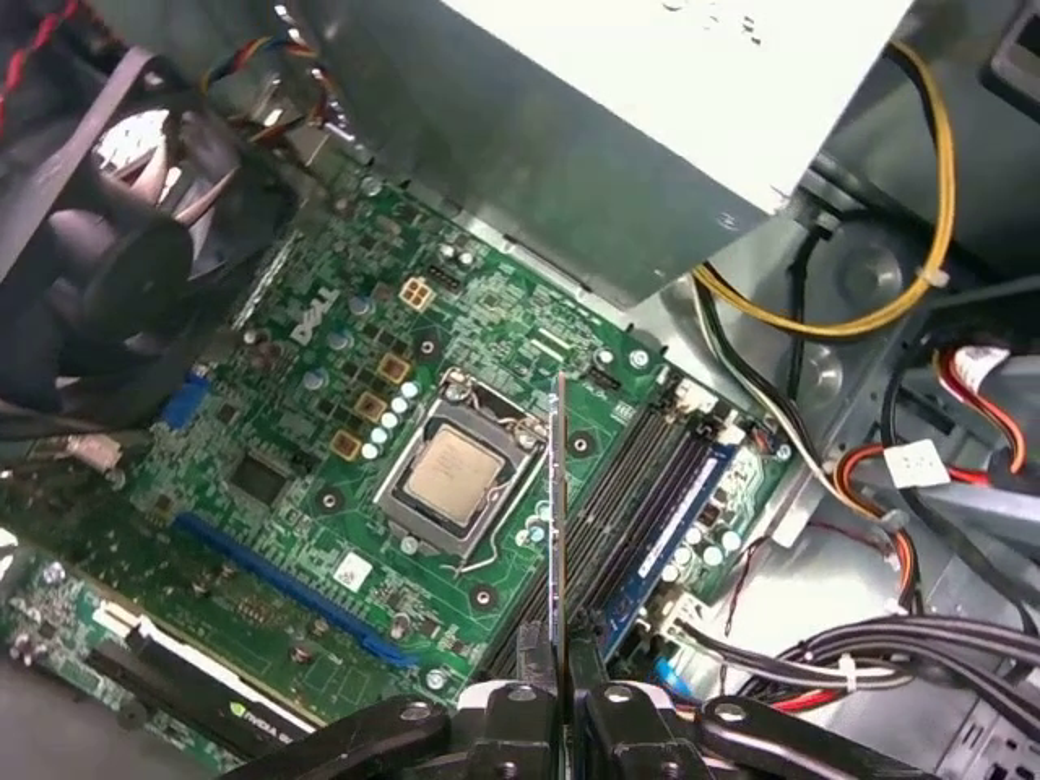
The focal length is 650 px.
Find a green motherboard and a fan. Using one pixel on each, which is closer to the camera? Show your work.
Green motherboard: pixel (327, 515), depth: about 26.6 cm
Fan: pixel (132, 247), depth: about 15.4 cm
Compare the depths: 15.4 < 26.6
Closer to the camera: fan
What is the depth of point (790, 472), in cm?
28.0
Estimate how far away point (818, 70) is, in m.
0.13
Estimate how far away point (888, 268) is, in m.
0.28
